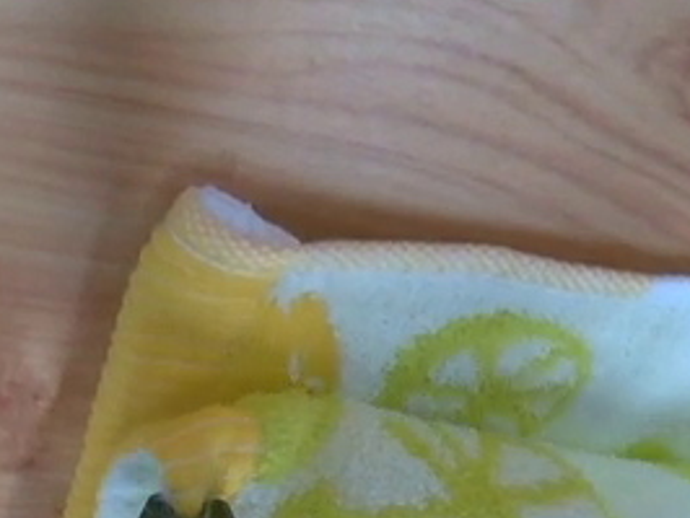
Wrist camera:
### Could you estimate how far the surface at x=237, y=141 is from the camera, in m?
0.139 m.

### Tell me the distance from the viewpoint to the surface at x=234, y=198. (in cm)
14.5 cm.

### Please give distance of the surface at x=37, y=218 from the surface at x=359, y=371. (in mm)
55 mm.

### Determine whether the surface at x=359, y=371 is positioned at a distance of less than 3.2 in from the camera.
No.

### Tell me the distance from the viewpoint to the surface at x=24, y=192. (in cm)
13.9 cm.

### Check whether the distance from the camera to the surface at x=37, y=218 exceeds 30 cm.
No.

